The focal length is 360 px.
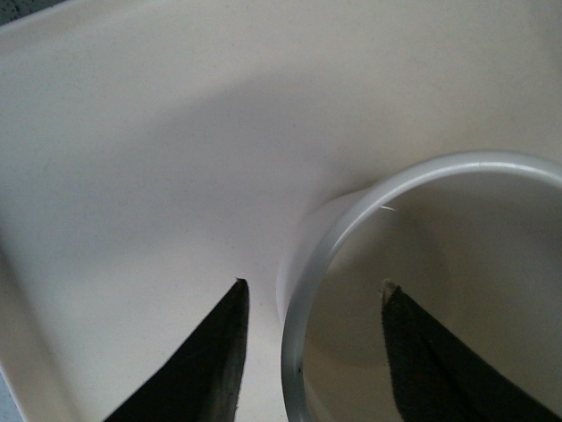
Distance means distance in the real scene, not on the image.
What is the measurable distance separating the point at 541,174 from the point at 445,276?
0.085 meters

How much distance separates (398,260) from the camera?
0.522ft

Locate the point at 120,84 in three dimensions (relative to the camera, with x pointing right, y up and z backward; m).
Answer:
(-0.070, 0.055, -0.156)

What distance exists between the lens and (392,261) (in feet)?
0.521

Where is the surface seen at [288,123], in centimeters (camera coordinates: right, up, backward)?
(0.3, 3.9, -15.9)

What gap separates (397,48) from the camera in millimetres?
164

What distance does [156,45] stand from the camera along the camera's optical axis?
0.518 feet

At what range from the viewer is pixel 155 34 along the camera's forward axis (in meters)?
0.158

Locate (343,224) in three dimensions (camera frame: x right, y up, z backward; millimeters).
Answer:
(14, -3, -80)

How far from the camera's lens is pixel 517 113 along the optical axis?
166 mm

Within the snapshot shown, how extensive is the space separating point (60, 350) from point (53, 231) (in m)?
0.050

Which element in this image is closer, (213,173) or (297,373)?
(297,373)

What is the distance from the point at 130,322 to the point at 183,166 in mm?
71

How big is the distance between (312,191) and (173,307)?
78mm

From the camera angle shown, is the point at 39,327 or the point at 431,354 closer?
the point at 431,354

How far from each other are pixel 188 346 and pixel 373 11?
6.41 inches

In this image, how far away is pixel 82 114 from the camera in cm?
15.5

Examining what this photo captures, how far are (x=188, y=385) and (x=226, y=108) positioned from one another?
0.123 m

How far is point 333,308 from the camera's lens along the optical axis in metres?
0.156

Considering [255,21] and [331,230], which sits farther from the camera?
[255,21]

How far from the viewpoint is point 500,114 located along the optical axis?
16.5 centimetres
